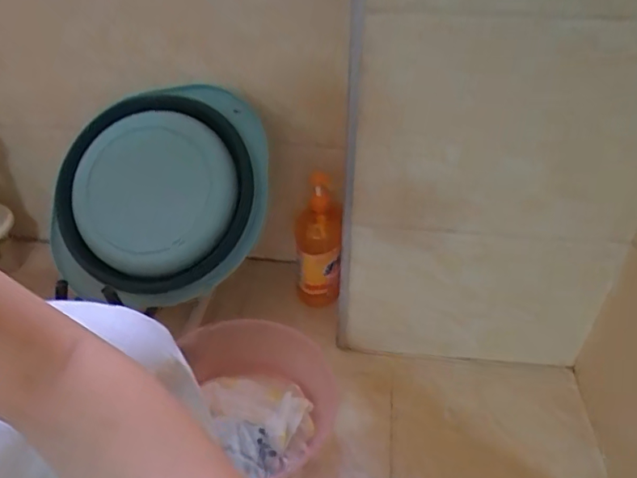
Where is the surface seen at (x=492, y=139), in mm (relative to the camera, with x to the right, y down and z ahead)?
(233, -133, 682)

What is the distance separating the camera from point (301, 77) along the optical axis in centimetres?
79.3

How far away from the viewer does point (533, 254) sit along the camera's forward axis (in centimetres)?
75.4

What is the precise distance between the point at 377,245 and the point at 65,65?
2.283 feet

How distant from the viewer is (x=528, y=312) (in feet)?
2.71

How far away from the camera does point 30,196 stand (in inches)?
44.35

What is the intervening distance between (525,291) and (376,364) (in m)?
0.28

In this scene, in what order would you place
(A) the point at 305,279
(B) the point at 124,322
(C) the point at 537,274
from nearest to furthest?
1. (B) the point at 124,322
2. (C) the point at 537,274
3. (A) the point at 305,279

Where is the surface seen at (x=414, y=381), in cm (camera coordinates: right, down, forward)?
(16.6, 24.7, 88.2)

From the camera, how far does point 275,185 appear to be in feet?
3.62

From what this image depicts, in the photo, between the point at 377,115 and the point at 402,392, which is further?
the point at 402,392

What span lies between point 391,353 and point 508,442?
0.757 feet

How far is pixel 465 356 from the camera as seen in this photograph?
2.913 feet

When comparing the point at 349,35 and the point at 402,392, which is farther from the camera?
the point at 402,392

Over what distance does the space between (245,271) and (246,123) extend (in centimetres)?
32.5

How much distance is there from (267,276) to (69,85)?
0.55 meters

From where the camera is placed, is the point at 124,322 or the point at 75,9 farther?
the point at 75,9

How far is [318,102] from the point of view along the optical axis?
797 mm

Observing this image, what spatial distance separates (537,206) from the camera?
729 mm

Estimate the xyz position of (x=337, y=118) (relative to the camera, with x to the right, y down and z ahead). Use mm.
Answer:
(30, -189, 798)

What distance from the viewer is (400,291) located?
2.712ft

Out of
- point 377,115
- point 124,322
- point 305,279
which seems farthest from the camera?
point 305,279

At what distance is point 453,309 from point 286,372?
29.3 cm
